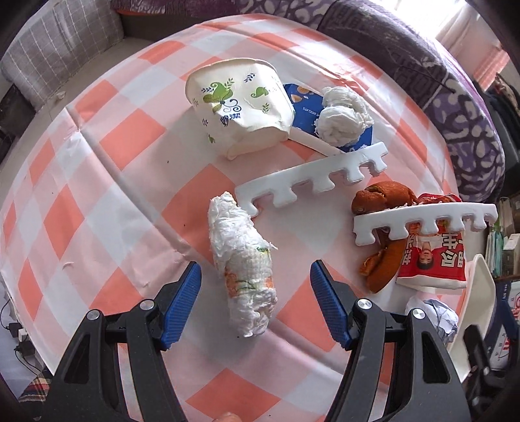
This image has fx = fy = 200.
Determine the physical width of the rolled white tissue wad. 3 centimetres.
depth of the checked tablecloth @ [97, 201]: 13 centimetres.
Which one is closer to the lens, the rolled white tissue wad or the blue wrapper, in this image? The rolled white tissue wad.
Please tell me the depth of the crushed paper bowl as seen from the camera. 13 centimetres.
